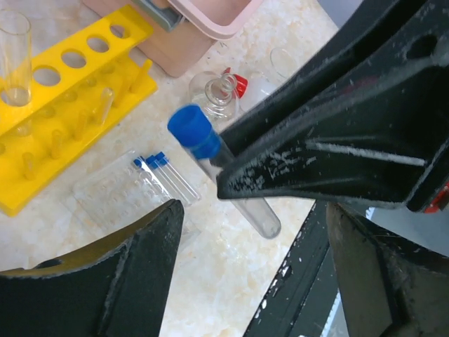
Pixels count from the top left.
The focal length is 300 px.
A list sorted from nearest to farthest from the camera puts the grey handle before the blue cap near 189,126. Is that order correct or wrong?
wrong
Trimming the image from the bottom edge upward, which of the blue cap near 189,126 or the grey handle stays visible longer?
the grey handle
